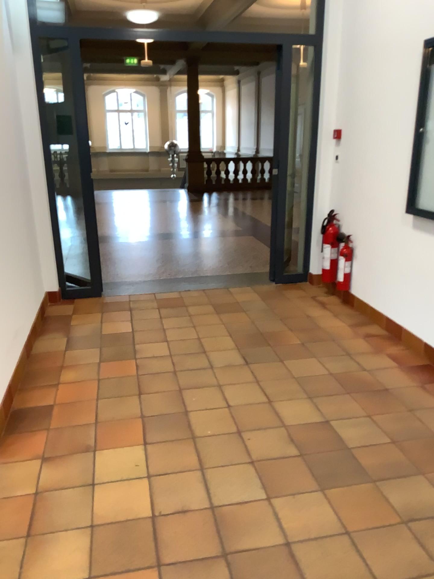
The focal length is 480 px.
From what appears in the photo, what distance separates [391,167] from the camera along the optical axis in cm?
361

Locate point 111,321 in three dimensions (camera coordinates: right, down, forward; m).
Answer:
(-0.90, 0.32, 4.05)

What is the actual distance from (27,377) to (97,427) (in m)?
0.80

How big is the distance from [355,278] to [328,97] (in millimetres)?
1733

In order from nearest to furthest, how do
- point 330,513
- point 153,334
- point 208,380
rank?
point 330,513 → point 208,380 → point 153,334

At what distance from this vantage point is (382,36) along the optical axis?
360 cm

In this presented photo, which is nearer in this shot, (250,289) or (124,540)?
(124,540)

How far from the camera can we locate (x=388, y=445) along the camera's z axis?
244 cm

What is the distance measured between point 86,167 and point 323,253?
239 centimetres

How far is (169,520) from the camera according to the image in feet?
6.42

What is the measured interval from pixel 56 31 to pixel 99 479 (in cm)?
354

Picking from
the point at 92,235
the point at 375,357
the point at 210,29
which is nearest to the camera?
the point at 375,357

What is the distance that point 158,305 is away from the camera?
4.42 metres

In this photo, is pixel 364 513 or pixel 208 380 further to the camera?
pixel 208 380

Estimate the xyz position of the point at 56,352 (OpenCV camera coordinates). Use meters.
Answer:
(-1.16, 0.50, 3.44)

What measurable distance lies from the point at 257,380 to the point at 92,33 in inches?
123

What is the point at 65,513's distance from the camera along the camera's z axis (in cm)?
200

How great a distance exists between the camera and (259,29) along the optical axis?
428 cm

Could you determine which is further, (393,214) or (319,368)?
(393,214)

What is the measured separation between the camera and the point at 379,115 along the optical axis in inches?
146

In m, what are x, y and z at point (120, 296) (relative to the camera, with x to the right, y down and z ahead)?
(-0.94, 0.13, 4.66)

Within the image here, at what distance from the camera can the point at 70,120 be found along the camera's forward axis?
165 inches

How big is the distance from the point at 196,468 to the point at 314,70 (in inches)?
149
